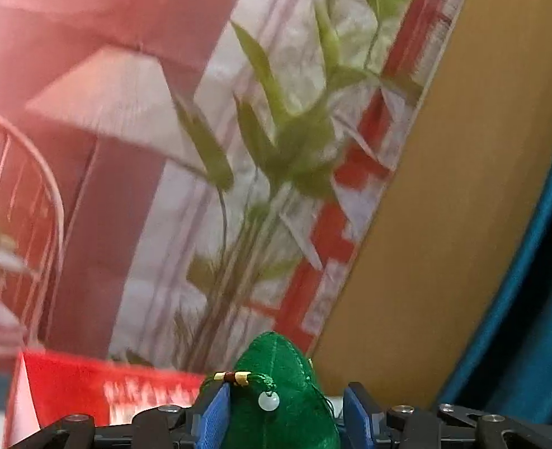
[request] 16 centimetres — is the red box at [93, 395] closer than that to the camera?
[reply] No
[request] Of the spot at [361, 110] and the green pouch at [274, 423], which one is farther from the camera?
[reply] The spot at [361, 110] is more distant.
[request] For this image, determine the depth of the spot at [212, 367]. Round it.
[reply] The spot at [212, 367] sits about 77 centimetres away.
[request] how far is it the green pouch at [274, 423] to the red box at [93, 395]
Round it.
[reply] Looks like 33 centimetres.
